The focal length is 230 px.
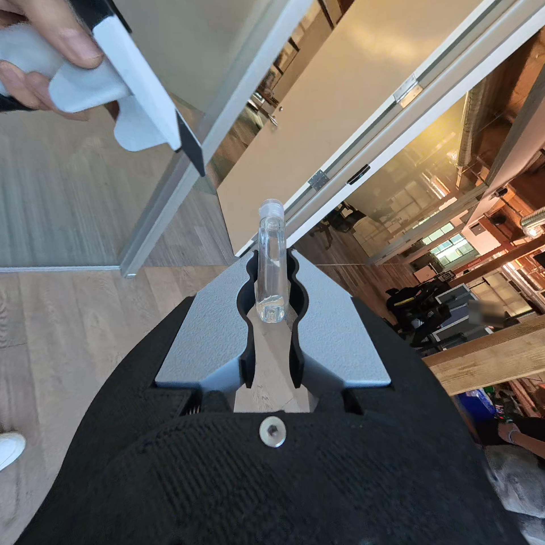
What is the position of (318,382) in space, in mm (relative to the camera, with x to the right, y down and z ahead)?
(14, 33, 69)

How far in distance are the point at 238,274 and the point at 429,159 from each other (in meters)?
4.514

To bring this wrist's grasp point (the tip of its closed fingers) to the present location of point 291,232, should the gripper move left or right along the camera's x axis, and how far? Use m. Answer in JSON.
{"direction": "right", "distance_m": 0.144}

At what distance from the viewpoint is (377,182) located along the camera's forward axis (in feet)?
9.098

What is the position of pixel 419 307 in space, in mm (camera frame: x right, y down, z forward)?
(1893, 452, 2946)

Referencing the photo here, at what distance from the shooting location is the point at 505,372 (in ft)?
3.584

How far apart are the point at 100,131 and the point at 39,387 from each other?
64.66 inches

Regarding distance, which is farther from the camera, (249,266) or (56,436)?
(56,436)

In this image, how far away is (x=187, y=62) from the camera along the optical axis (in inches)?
26.55

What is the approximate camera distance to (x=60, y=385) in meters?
0.836

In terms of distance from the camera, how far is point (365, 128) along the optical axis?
1.367 m

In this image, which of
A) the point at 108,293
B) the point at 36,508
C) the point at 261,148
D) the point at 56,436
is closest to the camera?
the point at 36,508

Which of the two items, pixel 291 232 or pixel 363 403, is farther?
pixel 291 232

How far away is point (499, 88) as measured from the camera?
3.316 meters

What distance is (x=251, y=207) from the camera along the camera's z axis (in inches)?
77.17

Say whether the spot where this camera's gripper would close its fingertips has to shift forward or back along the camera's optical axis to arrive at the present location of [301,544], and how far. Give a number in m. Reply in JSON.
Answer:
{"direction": "back", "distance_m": 0.116}

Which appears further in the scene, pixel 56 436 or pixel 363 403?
pixel 56 436

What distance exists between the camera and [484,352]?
1.140m

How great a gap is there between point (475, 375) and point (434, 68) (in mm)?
1588

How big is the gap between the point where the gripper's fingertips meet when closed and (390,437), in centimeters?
11.8

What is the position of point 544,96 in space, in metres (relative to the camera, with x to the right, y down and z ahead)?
(2.123, -1.375, 1.782)

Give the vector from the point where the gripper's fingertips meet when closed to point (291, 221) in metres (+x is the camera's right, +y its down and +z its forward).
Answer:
(0.146, -0.369, 1.567)

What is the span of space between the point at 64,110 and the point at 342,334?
19.8 centimetres

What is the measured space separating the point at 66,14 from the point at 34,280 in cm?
123.4

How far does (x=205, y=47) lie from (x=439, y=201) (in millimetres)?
4667

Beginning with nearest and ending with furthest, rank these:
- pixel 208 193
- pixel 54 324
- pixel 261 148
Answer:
pixel 54 324, pixel 261 148, pixel 208 193

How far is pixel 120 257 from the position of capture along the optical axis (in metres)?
1.242
